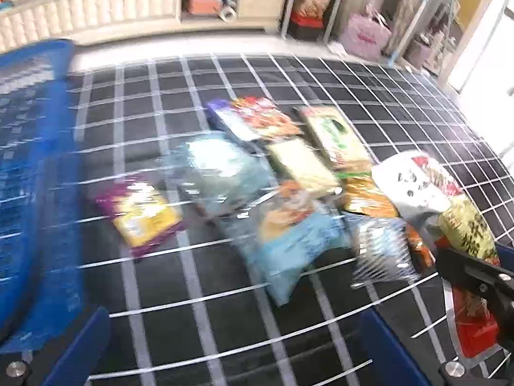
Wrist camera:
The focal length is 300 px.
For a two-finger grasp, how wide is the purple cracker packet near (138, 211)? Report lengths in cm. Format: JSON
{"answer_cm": 5.0}

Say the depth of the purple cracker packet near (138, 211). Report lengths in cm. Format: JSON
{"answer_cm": 24.8}

